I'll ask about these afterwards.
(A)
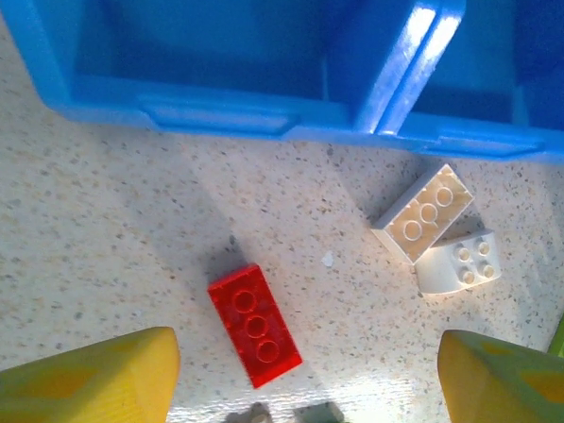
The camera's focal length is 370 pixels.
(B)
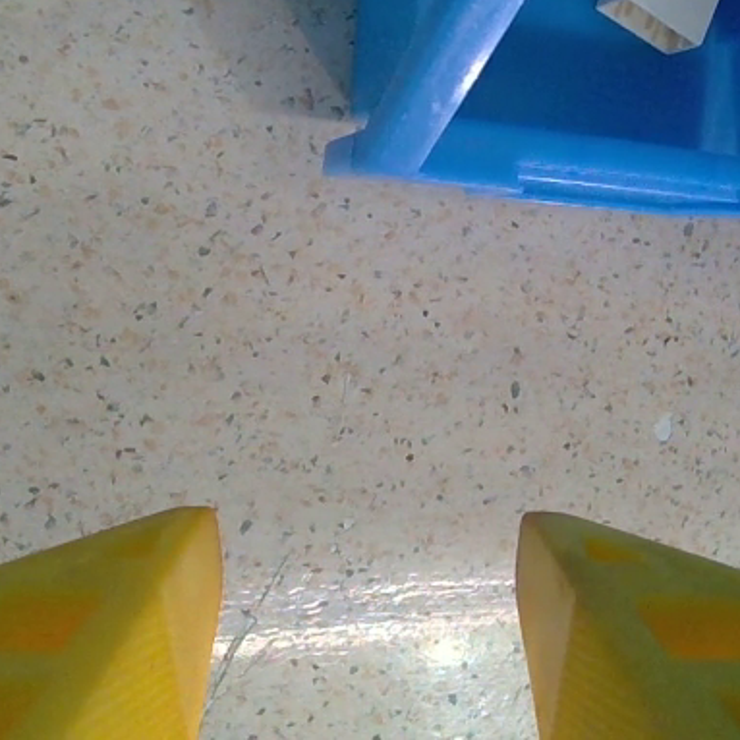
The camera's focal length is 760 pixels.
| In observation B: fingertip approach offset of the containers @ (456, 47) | 6.9 cm |
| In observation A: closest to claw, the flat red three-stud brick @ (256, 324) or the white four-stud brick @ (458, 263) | The flat red three-stud brick |
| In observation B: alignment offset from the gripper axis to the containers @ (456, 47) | Right 1.5 cm and up 4.8 cm |
